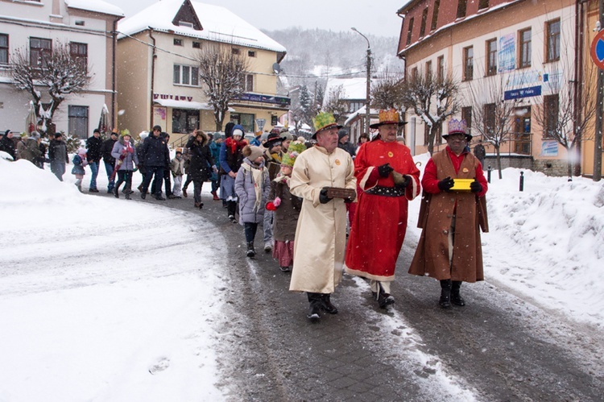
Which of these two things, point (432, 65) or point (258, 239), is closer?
point (258, 239)

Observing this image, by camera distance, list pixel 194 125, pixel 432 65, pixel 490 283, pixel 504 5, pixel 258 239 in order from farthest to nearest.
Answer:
pixel 194 125, pixel 432 65, pixel 504 5, pixel 258 239, pixel 490 283

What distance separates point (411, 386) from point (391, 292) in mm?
2604

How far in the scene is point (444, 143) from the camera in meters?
32.0

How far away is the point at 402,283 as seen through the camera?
22.7ft

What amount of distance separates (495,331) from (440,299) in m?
0.83

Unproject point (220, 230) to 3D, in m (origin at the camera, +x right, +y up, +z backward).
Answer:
(-1.52, -0.56, -10.58)

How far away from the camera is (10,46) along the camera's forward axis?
33.6 meters

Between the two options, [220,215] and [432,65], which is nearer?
[220,215]

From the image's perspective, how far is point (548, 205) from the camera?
31.1ft

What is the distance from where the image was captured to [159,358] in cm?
421

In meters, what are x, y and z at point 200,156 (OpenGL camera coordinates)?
(-2.48, 1.08, -13.80)

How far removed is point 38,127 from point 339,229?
26.0 metres

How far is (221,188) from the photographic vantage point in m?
12.4

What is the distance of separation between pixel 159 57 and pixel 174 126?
5.01 meters

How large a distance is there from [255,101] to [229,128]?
33.7 m

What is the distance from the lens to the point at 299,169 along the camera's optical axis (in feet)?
17.5

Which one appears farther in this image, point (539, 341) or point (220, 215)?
point (220, 215)

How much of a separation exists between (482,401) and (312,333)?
5.55 ft

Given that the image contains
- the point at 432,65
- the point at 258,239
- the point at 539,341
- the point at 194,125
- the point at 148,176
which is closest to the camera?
the point at 539,341

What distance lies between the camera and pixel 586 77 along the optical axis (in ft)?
62.0

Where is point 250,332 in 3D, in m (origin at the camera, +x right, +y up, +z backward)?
(-0.44, -1.13, -4.90)

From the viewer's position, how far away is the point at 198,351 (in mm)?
4363
